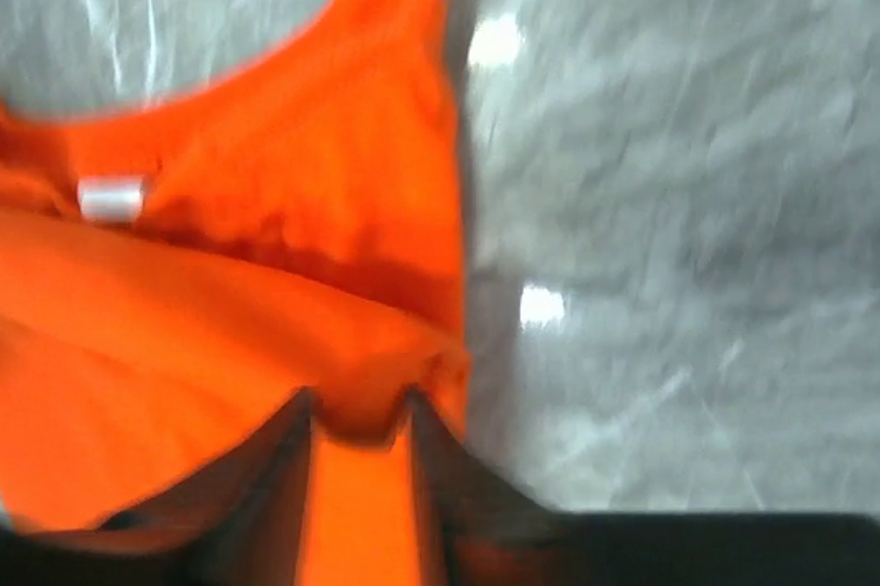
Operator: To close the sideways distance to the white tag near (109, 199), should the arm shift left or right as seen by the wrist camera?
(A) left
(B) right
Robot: A
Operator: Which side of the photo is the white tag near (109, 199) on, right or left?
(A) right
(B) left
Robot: B
